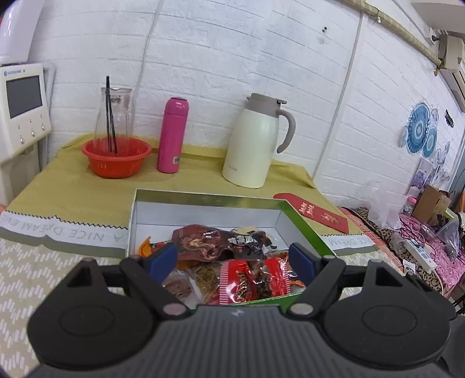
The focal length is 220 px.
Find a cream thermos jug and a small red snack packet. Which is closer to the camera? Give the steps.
Cream thermos jug: at (254, 138), depth ≈ 56.4 cm
Small red snack packet: at (238, 288), depth ≈ 22.5 cm
Comparison: 22.5 < 56.4
Answer: small red snack packet
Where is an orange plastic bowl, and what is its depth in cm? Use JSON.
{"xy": [109, 167], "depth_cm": 42.4}
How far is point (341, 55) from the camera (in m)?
0.611
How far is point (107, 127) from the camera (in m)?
0.418
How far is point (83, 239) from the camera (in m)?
0.267
